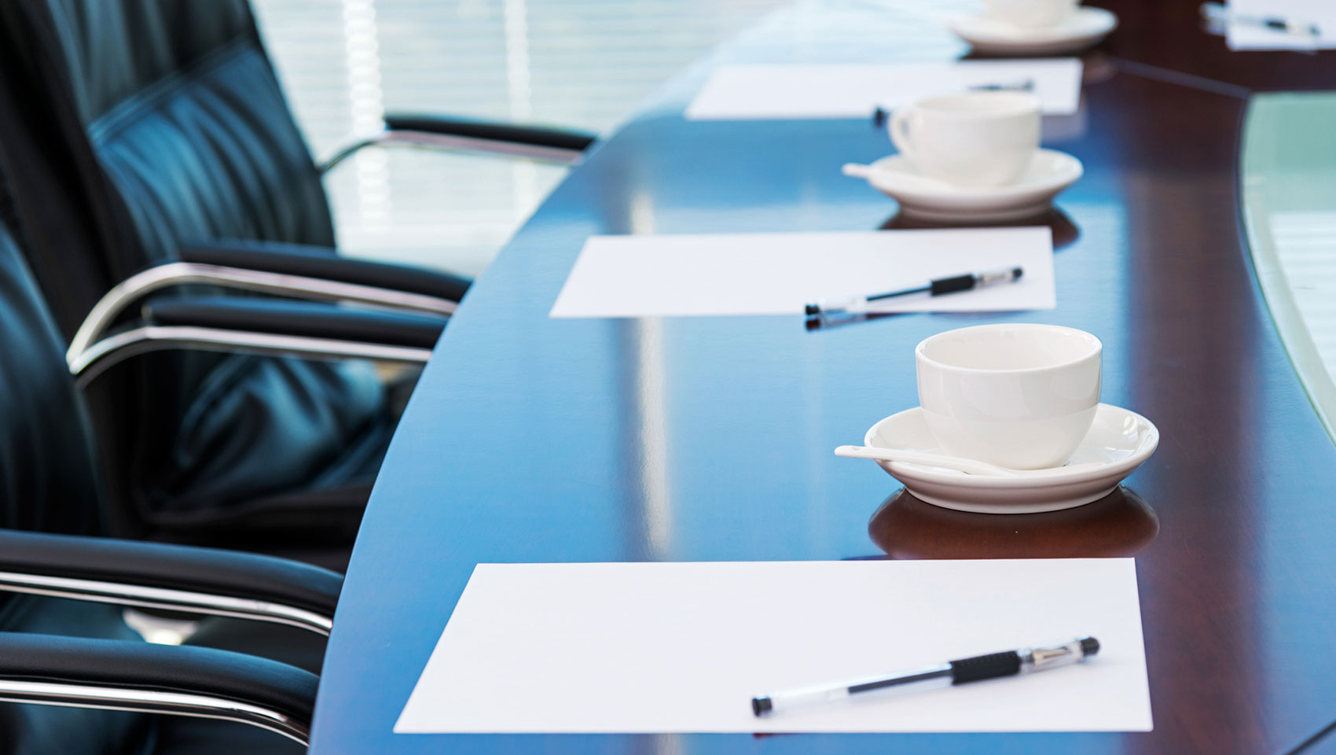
Prompt: Would you mind estimating how wide the white coffee cup at pixel x=1011, y=392 is?
A: 84 mm
B: 246 mm
C: 172 mm
D: 121 mm
Response: A

Prompt: Tell which of the white paper sheet at pixel x=779, y=644 and the pen with black grip at pixel x=937, y=675 is physically bigger.
A: the white paper sheet
B: the pen with black grip
Response: A

Prompt: What's the end-to-end length of the white spoon at pixel x=952, y=462?
A: 124 mm
B: 63 mm
C: 32 mm
D: 16 mm
Response: A

Prompt: What does the white saucer at pixel x=1021, y=489 measure lengthwise?
A: 129 mm
B: 665 mm
C: 385 mm
D: 222 mm
Response: A

